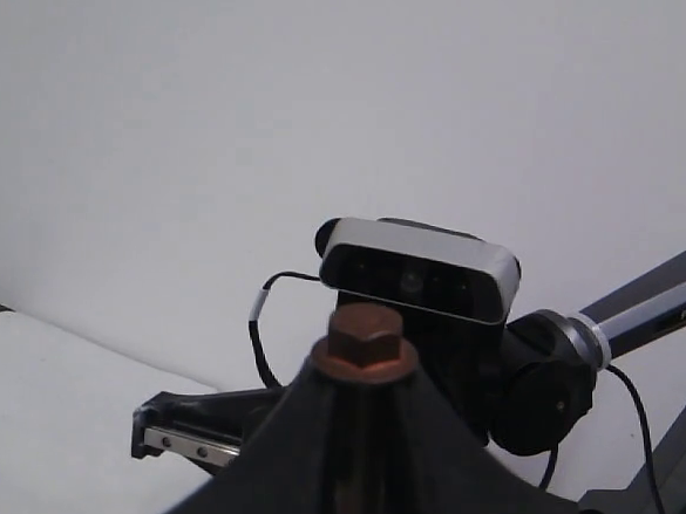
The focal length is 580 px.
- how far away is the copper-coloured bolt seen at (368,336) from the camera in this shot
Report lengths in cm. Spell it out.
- ten centimetres
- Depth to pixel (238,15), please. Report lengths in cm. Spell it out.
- sixty-four centimetres
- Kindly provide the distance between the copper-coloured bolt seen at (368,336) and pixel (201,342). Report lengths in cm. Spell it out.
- sixty-eight centimetres
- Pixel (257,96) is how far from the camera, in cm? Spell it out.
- sixty-six centimetres
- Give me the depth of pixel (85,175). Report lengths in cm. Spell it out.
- seventy-two centimetres
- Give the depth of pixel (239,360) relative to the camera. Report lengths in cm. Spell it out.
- seventy-five centimetres
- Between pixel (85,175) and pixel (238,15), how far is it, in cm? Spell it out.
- twenty-seven centimetres
